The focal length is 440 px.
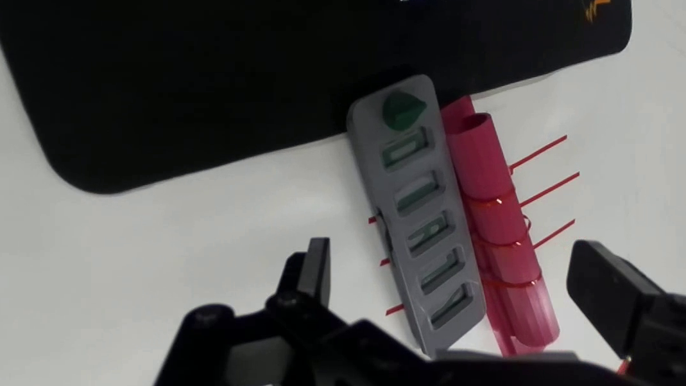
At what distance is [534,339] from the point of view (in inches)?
10.33

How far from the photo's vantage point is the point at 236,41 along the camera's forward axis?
0.588 ft

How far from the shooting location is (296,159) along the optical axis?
0.199m

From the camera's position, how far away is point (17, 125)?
0.150 m

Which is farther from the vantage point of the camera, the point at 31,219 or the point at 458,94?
the point at 458,94

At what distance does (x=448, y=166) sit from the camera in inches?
8.99

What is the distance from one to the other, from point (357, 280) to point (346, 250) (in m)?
0.018

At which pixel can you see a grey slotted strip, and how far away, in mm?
[429,212], 226 mm

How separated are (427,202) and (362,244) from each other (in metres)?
0.040

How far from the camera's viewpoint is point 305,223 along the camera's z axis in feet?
0.673

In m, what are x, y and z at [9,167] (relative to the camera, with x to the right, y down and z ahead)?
(-0.109, -0.008, 0.150)

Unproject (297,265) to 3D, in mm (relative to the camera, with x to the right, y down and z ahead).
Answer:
(-14, 22, 136)

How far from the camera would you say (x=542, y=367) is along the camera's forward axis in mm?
84

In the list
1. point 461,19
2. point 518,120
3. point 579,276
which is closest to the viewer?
point 579,276

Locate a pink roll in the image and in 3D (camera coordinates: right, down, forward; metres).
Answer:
[499, 227], at (0.086, 0.019, 0.238)

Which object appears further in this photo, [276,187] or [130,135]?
[276,187]

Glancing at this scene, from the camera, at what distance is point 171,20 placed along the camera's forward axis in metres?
0.167

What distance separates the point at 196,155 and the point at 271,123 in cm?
3.4

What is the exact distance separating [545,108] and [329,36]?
16.4 centimetres
